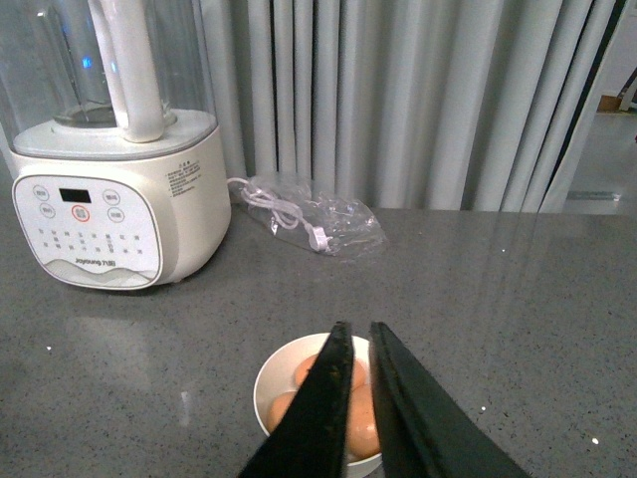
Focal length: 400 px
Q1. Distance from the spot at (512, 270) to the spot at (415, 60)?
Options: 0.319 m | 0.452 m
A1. 0.319 m

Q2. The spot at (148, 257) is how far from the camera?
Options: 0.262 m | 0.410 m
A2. 0.410 m

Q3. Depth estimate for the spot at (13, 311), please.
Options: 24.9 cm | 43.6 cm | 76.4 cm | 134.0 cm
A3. 43.6 cm

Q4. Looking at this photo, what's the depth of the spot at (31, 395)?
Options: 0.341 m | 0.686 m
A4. 0.341 m

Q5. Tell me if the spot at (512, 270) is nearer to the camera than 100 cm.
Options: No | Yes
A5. Yes

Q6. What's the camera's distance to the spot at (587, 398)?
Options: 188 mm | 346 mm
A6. 346 mm

